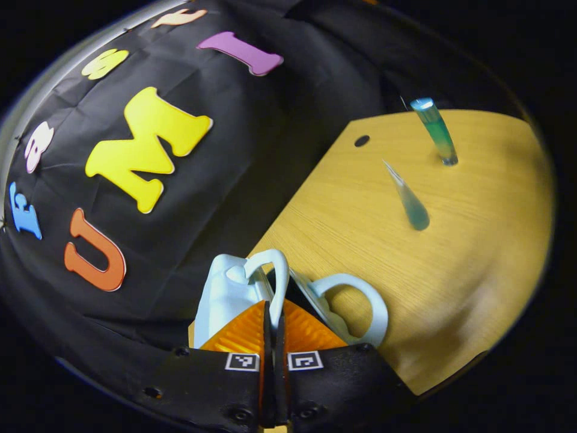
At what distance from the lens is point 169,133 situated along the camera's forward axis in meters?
0.394

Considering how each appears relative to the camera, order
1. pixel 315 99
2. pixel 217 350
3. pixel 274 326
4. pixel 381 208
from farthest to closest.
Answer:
pixel 315 99 > pixel 381 208 > pixel 274 326 > pixel 217 350

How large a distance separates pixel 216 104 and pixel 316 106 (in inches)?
12.79

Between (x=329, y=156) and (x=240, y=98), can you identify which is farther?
(x=329, y=156)

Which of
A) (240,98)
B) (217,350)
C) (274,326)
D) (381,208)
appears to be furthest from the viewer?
(240,98)

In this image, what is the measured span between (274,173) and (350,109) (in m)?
0.410

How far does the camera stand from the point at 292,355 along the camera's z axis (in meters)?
0.062

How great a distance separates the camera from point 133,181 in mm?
393

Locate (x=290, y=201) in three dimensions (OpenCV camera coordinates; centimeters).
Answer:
(0.5, -5.3, 60.2)

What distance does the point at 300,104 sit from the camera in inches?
20.58

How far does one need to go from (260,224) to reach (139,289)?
506 mm

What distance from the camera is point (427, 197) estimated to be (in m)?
0.280

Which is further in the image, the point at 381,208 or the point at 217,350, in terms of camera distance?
the point at 381,208

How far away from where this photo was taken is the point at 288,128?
0.530m

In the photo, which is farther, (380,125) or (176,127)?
(380,125)

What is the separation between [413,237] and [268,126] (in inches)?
19.07

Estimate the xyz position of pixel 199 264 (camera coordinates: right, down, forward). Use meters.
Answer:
(-0.274, 0.168, 0.532)

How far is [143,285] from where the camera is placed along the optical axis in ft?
1.550

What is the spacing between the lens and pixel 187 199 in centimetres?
47.0

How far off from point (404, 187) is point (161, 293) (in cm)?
72.3

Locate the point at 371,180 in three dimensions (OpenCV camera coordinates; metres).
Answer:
(0.194, -0.095, 0.415)

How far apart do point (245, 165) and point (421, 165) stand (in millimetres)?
443

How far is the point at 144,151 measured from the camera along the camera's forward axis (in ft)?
1.253
